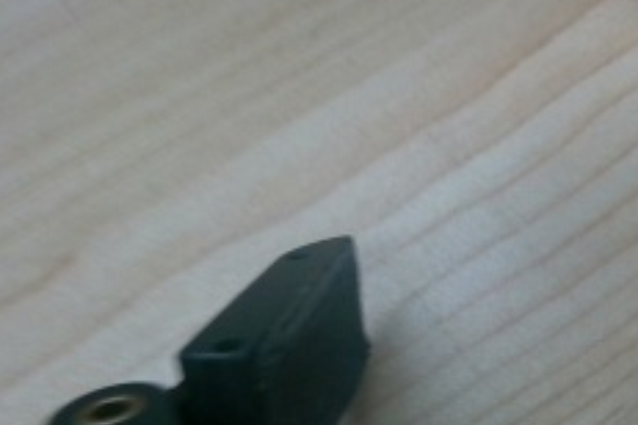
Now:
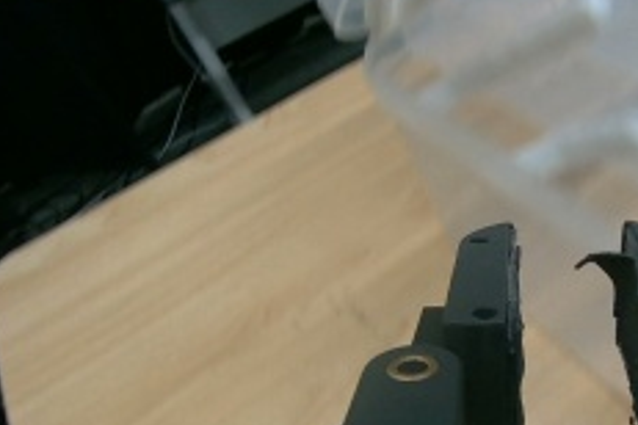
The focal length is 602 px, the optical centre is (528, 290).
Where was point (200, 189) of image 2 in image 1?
out of view
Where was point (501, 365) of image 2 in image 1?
on the gripper
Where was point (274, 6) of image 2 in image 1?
out of view
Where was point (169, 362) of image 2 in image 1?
out of view
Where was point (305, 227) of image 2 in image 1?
out of view
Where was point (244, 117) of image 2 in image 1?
out of view
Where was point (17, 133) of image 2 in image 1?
out of view
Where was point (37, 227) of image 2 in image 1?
out of view
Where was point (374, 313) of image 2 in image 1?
out of view
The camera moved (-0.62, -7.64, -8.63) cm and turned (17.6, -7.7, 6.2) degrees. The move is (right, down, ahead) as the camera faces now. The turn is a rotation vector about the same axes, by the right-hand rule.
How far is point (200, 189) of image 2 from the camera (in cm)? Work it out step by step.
Same point in image 1: out of view, so can't triangulate
Estimated depth ≈ 38.7 cm
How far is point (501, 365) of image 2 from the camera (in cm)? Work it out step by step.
Same point in image 1: it moves with the camera, so can't triangulate
Estimated depth ≈ 8.4 cm
